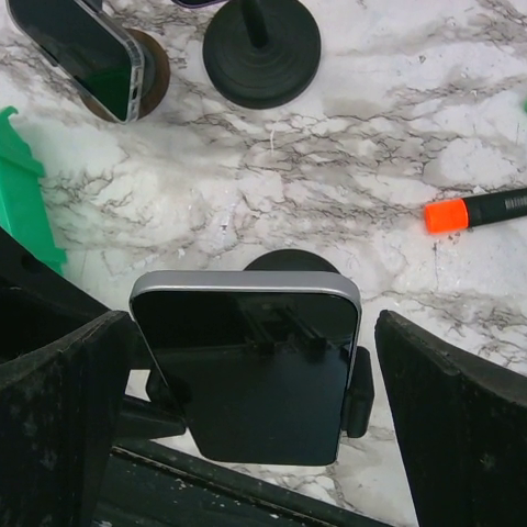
If each half of the frame held a separate inventory, which half's inventory, right or left, would contain the orange highlighter near (493, 208)?
Answer:
Right.
If the robot kept only the right half of the image, would the orange highlighter near (493, 208) still be visible?
Answer:
Yes.
